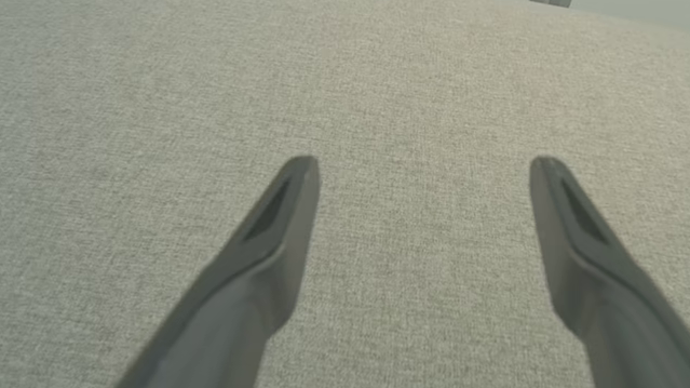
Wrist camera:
Less than 4.7 in from the camera: is that where the spot at pixel (82, 84) is? Write 1 for yes and 0 for no.

0

What is the depth value of the spot at pixel (228, 152)?

About 10.2 in

What's the camera depth reading for the spot at pixel (664, 262)?

About 8.9 in

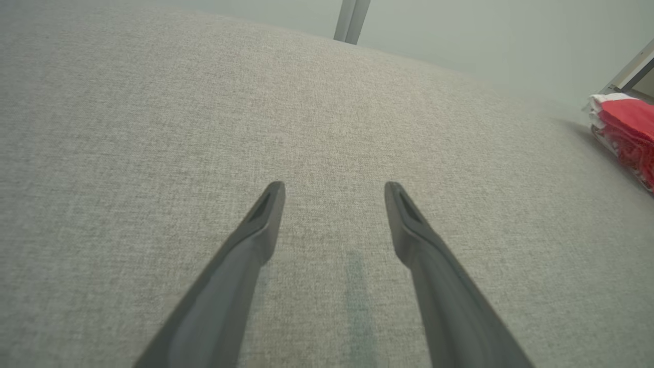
Less than 11 in from the camera: is that where the post near (350, 20) is? Write 1 for yes and 0 for no.

0

What is the depth value of the spot at pixel (501, 186)?

About 7.8 in

What's the camera depth reading for the spot at pixel (190, 300)?

About 2.3 in

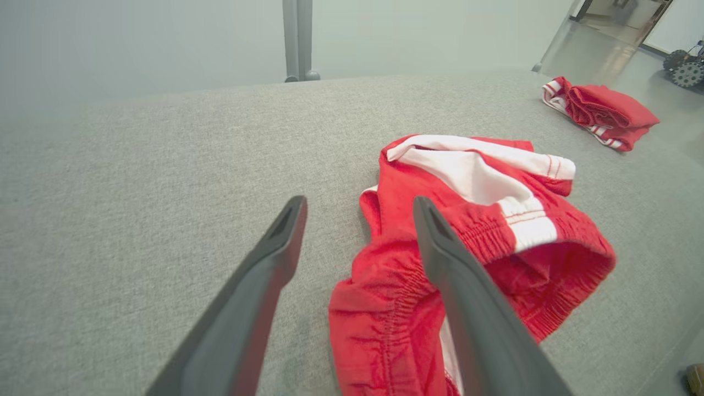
Less than 20 in from the camera: is that where the spot at pixel (64, 166) is? Write 1 for yes and 0 for no.

1

What is the depth value of the red cloth near (555, 258)?

About 6.7 in

What's the camera depth reading for the spot at pixel (378, 370)?

About 5.2 in

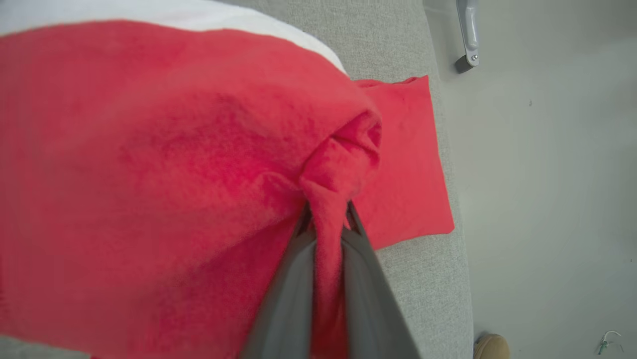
Less than 3.7 in from the camera: is that where the spot at pixel (436, 314) is? Write 1 for yes and 0 for no.

0

What is the depth value of the spot at pixel (453, 252)?

About 8.9 in

What's the camera depth reading for the spot at pixel (453, 260)?

About 8.8 in

